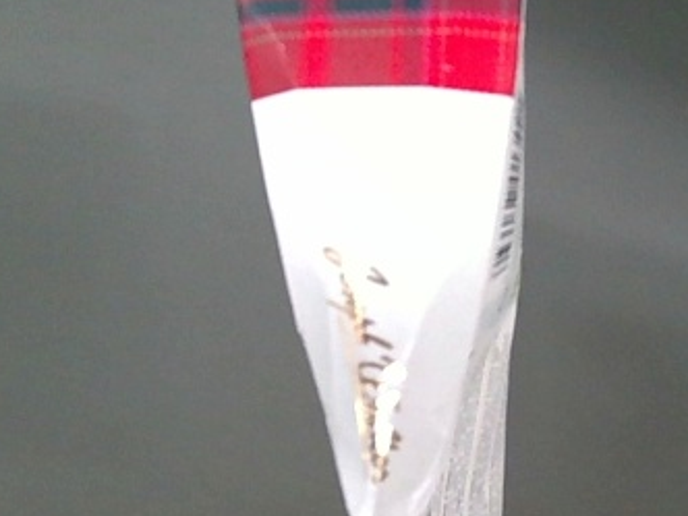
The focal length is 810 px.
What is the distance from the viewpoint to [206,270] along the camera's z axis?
23.21 inches

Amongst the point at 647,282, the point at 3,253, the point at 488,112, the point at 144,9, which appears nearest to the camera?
the point at 488,112

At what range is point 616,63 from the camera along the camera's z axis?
516 mm

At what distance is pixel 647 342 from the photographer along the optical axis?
534 mm

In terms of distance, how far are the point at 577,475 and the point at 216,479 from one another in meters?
0.266

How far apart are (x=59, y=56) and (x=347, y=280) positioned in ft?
1.722

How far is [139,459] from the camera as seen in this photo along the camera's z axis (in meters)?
0.619

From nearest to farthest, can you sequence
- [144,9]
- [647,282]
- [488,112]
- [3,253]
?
[488,112] → [647,282] → [144,9] → [3,253]

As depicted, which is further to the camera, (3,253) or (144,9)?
(3,253)

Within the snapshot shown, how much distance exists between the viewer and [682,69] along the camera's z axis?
0.508 meters

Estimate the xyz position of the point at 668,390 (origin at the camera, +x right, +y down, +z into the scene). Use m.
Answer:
(0.227, 0.093, 0.535)

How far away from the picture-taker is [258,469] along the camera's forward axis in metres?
0.602

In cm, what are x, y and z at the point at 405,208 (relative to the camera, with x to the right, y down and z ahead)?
(0.9, -0.7, 12.1)

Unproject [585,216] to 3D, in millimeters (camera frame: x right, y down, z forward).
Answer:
(164, -28, 532)

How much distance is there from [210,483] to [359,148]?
0.532 metres

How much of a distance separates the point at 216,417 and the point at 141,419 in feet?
0.185

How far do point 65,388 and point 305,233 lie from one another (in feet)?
1.791

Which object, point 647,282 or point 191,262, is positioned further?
point 191,262

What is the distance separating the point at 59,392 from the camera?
0.624 metres

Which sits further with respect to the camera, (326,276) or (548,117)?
(548,117)

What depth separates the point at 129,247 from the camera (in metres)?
0.598

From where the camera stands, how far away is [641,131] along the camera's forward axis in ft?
1.699

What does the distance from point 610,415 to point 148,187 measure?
362 millimetres
